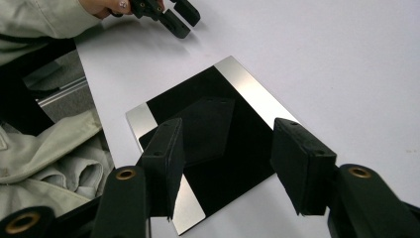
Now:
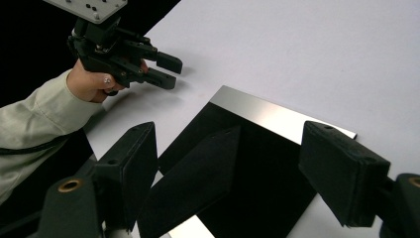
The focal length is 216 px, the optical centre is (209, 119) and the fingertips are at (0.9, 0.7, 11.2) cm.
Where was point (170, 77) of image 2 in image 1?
[185, 28]
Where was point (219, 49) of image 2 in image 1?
[238, 16]
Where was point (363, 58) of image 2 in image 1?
[351, 84]
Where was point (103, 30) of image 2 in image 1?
out of view
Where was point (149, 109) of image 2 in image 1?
[151, 47]
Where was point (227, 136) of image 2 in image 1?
[223, 105]
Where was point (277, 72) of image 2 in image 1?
[281, 65]
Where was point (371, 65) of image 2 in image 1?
[354, 93]
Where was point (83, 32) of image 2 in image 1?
out of view
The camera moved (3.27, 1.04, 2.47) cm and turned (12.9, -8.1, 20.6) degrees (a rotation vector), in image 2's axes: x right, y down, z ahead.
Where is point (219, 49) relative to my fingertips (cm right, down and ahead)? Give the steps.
Match in image 1: (238, 16)
Lens distortion: small
Corrected for the turn = (238, 16) rotated by (-12.9, 8.1, -20.6) degrees = (238, 60)
Shift in x = 238 - 219 = 19 px
Pixels from centre = 238 - 209 = 29 px
Depth = (focal length × move right - pixels from centre × move ahead) / shift = (216 × 3.27 - 29 × 2.47) / 19 = (706.32 - 71.63) / 19 = 634.69 / 19 = 33.4 cm
Right of the camera = (x - centre x) × depth / focal length = (219 - 209) × 33.4 / 216 = 1.5 cm
Down from the camera = (y - centre y) × depth / focal length = (49 - 119) × 33.4 / 216 = -10.8 cm
From the fingertips = (right, down, depth) - fingertips = (1.5, -10.8, 33.4) - (0.9, 0.7, 11.2) = (0.6, -11.5, 22.2) cm
Between the fingers? no
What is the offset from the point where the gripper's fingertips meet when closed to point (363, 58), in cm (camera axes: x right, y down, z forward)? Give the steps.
Match in image 1: (351, 84)
Lens distortion: small
Corrected for the turn = (351, 84) rotated by (-12.9, 8.1, -20.6) degrees = (377, 75)
Shift in y = 75 - 58 = 17 px
Pixels from centre = 75 - 119 = -44 px
Depth = (focal length × move down - pixels from centre × move ahead) / shift = (216 × 1.04 - (-44) × 2.47) / 17 = (224.64 - (-108.68)) / 17 = 333.32 / 17 = 19.6 cm
Right of the camera = (x - centre x) × depth / focal length = (363 - 209) × 19.6 / 216 = 14.0 cm
Down from the camera = (y - centre y) × depth / focal length = (58 - 119) × 19.6 / 216 = -5.5 cm
From the fingertips = (right, down, depth) - fingertips = (14.0, -5.5, 19.6) - (0.9, 0.7, 11.2) = (13.1, -6.2, 8.4) cm
Between the fingers? no
